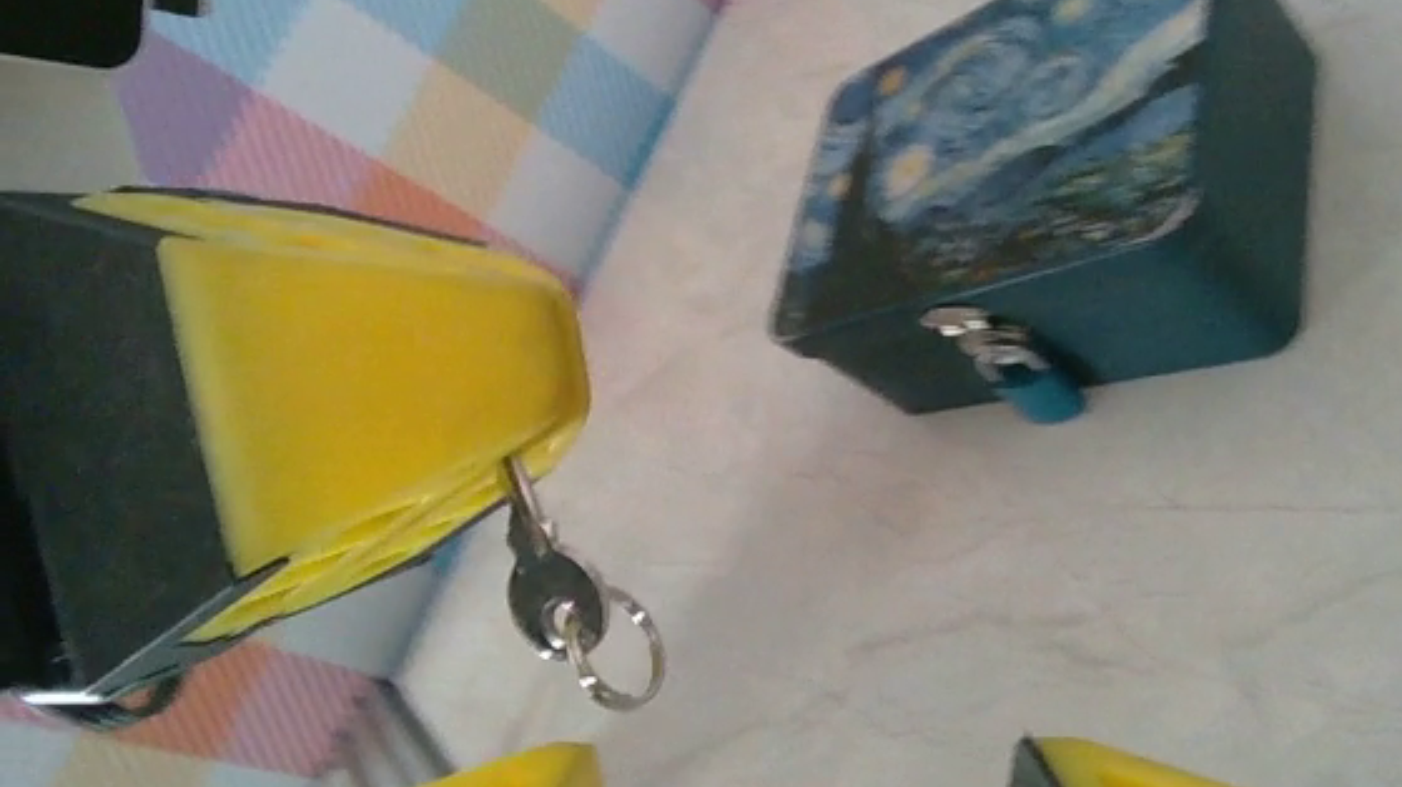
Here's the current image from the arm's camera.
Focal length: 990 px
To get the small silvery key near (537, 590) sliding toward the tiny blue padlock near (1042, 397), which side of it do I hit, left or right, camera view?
left
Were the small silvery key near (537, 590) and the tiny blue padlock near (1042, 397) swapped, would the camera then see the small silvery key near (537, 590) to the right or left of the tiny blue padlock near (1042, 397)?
right
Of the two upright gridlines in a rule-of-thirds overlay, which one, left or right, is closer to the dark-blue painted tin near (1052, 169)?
right
